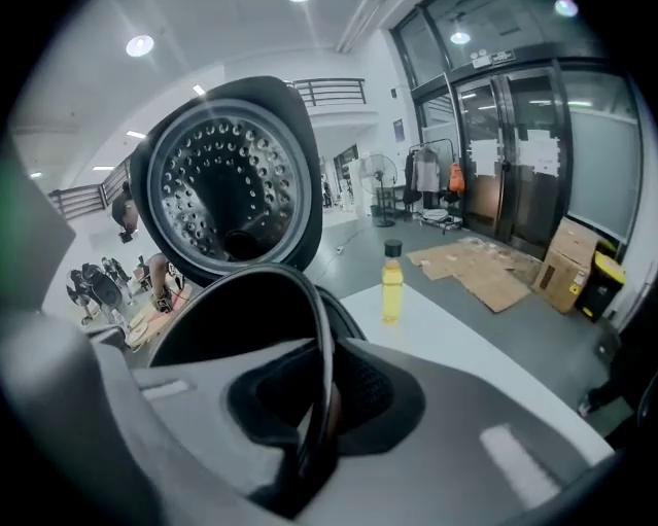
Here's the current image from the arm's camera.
(1) distance camera the spot at (418, 205)
Solution: ~3.03 m
(2) What distance separates the spot at (453, 291) from the camera?
Solution: ~1.24 m
(3) How far from the camera would you say the spot at (353, 203) is?
Solution: ~5.33 m
(4) Which lies at a shorter distance from the camera: the spot at (365, 253) or the spot at (300, 125)?
Solution: The spot at (300, 125)
(5) Which is closer to the camera if you compare the spot at (246, 195) and the spot at (258, 156)?
Solution: The spot at (258, 156)
(6) What distance separates the spot at (258, 156) from the spot at (418, 205)?
Solution: ~3.72 m
